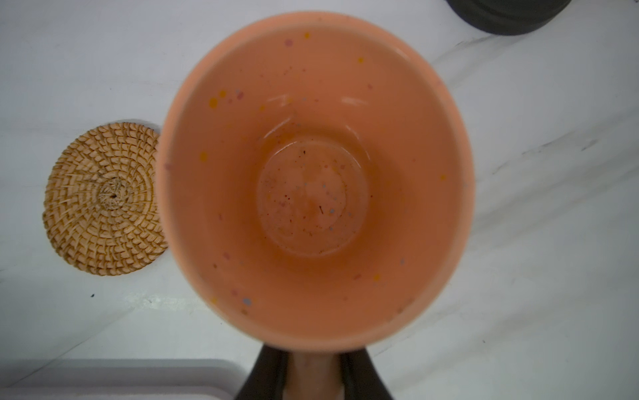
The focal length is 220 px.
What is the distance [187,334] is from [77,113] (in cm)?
18.4

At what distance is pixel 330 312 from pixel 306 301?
0.034 feet

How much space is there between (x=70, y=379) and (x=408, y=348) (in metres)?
0.241

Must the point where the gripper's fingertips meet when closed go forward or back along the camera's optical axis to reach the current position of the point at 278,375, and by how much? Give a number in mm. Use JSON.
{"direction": "back", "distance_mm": 36}

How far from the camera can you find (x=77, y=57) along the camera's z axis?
185 millimetres

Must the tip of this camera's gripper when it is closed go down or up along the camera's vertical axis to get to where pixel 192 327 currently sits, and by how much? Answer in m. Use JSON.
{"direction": "down", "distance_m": 0.041}

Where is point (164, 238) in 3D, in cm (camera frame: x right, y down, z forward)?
(-10.8, 3.2, 16.3)

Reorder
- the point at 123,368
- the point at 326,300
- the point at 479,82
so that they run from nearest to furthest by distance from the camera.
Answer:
the point at 326,300, the point at 123,368, the point at 479,82

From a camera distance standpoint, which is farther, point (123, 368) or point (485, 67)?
point (485, 67)

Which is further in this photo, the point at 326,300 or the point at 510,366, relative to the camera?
the point at 510,366

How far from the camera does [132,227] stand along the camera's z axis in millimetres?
165

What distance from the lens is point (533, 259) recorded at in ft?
0.553

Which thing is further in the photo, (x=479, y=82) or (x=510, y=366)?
(x=479, y=82)

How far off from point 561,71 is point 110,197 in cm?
37.4

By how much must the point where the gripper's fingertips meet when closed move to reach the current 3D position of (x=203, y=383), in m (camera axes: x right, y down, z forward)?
(-0.077, 0.075, 0.063)

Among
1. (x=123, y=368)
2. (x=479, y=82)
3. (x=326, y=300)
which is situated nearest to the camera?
(x=326, y=300)

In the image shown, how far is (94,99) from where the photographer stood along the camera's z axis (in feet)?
0.593

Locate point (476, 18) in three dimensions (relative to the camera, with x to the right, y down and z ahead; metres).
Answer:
(0.135, -0.132, 0.182)

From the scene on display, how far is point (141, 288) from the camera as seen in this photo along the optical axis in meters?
0.165

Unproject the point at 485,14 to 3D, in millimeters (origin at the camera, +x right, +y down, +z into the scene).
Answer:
(140, -132, 179)

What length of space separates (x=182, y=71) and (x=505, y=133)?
0.877ft

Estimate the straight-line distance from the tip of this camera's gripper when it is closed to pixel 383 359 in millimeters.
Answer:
103

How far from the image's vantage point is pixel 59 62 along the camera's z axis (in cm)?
18.4

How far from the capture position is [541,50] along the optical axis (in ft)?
0.617

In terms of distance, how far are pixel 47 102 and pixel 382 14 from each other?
0.937ft

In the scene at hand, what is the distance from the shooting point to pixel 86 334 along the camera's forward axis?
0.161 metres

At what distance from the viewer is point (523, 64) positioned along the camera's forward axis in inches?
7.34
